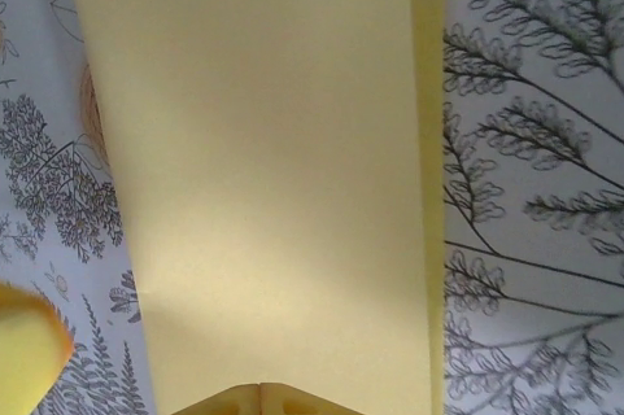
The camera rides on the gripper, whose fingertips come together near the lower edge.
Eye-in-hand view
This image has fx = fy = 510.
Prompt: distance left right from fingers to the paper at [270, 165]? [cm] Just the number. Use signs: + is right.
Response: +0.3

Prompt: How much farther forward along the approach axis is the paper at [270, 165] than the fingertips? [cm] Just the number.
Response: 4.5

